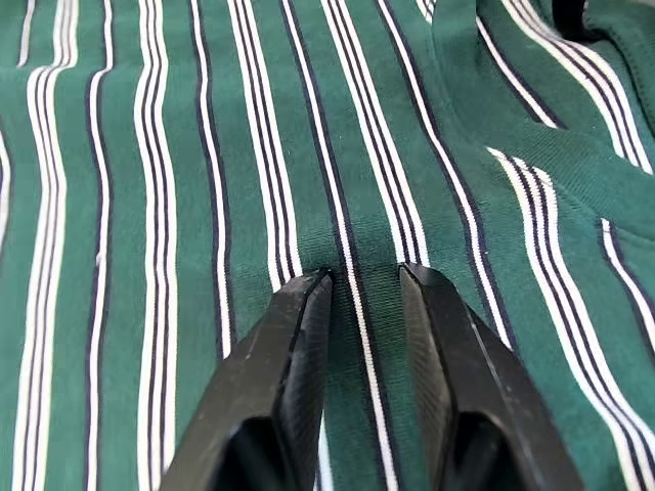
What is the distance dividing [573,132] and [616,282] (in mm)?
61

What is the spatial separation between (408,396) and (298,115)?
113mm

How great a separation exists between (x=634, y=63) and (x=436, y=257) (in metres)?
0.112

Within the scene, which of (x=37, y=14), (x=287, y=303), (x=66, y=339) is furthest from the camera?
(x=37, y=14)

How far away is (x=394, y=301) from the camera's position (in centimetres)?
10.2

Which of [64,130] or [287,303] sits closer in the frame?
[287,303]

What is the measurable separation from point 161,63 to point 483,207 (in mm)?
151

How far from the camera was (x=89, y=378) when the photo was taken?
0.101 m

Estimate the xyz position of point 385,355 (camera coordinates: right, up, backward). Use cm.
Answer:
(1.5, -2.9, -9.8)

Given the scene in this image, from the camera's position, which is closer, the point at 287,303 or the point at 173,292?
the point at 287,303

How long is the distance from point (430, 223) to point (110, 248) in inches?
4.58

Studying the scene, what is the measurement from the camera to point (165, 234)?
0.115 m

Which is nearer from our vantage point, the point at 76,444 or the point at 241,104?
the point at 76,444

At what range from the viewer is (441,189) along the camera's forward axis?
111mm

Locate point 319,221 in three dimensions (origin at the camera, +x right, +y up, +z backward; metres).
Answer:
(-0.006, 0.015, -0.111)

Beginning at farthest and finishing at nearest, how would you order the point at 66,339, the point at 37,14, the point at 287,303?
the point at 37,14, the point at 66,339, the point at 287,303

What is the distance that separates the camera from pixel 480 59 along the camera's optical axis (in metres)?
0.138

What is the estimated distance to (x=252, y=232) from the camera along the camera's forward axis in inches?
4.42

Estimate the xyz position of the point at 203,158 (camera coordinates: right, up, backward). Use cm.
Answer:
(-5.4, 4.2, -12.4)

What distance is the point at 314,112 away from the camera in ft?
0.416

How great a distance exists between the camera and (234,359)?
6.3 cm

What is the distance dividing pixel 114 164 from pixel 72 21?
0.312 ft

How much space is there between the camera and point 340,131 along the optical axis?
0.122m
